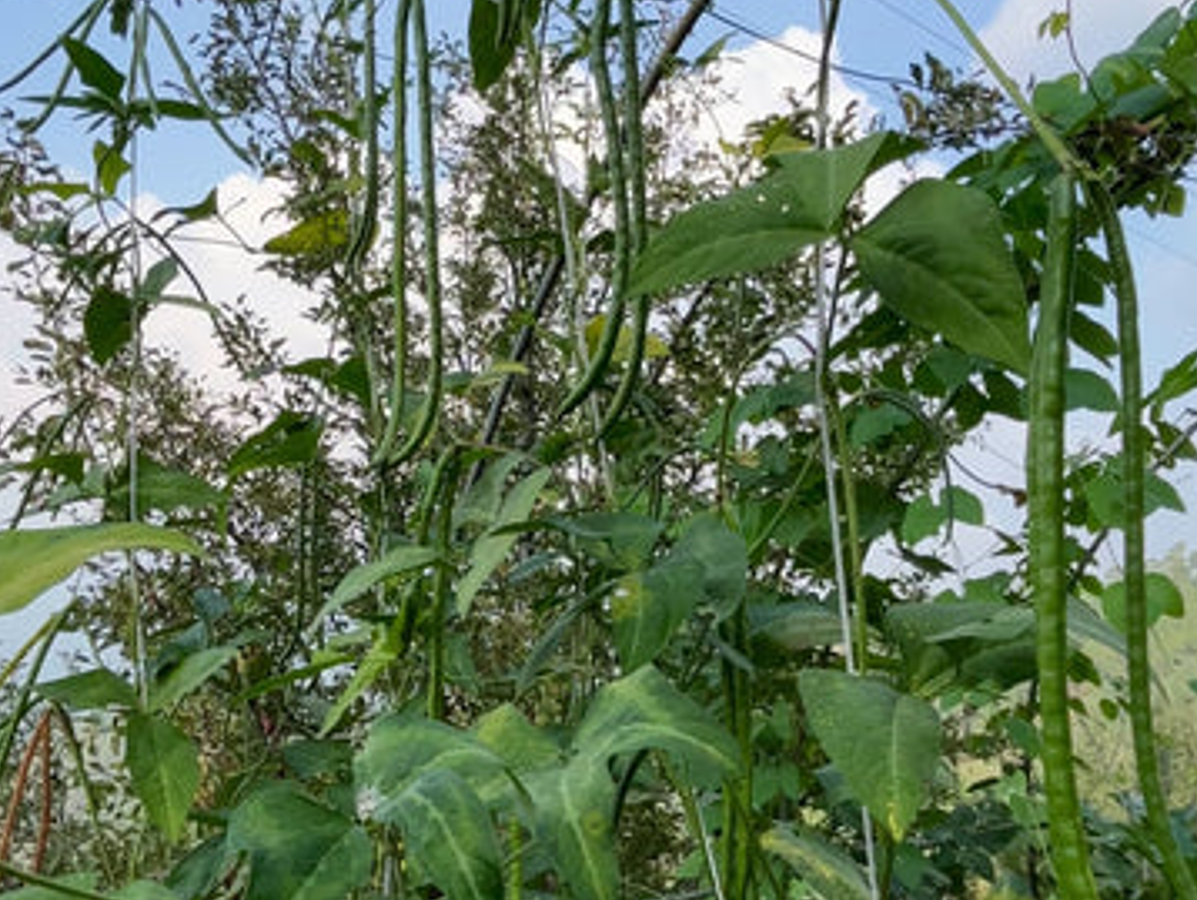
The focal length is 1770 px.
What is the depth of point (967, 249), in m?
0.771
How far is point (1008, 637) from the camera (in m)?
0.924
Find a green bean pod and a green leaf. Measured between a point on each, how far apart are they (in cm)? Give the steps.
Green bean pod: at (1054, 690), depth ≈ 69.3 cm
Green leaf: at (760, 219), depth ≈ 78.1 cm
Difference in the image plane ≈ 21.9 cm
Depth difference = 78.1 − 69.3 = 8.8 cm
Straight-line distance = √(difference in the image plane² + depth difference²) = √(21.9² + 8.8²) = 23.6 cm
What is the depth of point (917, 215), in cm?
79.4
